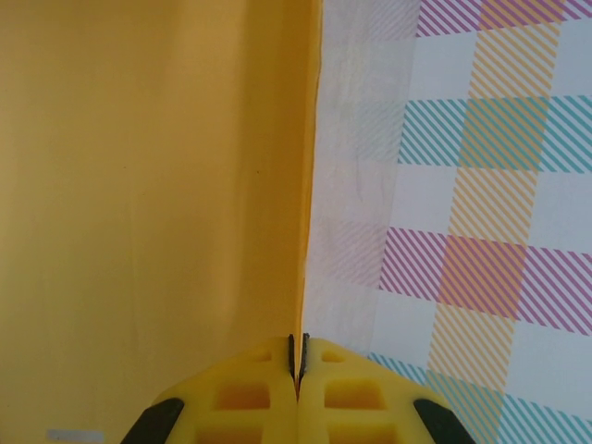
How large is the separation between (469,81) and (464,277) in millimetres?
247

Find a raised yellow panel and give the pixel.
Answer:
[148,186]

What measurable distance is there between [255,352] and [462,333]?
43.9cm

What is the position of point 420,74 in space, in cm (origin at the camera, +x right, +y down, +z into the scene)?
(17.5, -20.2, 49.1)

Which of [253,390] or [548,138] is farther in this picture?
[548,138]

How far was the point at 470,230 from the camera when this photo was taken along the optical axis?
0.449 metres

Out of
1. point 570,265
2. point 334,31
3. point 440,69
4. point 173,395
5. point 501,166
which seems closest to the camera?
point 173,395

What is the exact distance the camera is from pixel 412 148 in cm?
49.0

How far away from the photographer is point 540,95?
42.0cm

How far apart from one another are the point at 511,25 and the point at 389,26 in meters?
0.165

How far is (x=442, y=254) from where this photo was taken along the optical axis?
0.463 m

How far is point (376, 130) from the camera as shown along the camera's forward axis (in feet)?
1.339

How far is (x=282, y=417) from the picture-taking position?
6.0cm

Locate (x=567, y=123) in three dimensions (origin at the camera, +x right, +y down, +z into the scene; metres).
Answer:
(0.311, -0.113, 0.406)

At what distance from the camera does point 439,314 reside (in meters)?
0.461

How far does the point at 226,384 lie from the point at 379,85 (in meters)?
0.390

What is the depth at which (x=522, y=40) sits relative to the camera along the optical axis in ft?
1.420

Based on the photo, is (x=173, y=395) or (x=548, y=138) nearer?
(x=173, y=395)
